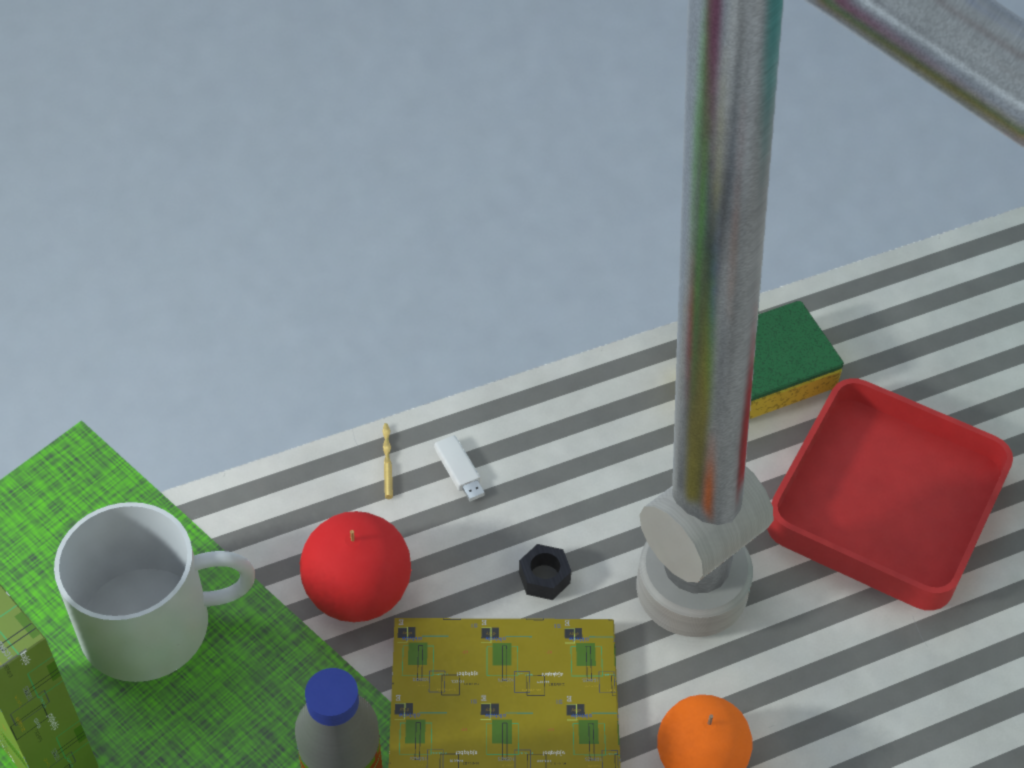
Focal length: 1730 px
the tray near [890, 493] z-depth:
1.25 meters
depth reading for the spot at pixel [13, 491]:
1.24 meters
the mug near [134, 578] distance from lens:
1.20 meters
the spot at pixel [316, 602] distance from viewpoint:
1.15 meters
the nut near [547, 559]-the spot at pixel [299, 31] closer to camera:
The nut near [547, 559]
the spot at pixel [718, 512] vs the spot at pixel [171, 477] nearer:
The spot at pixel [718, 512]
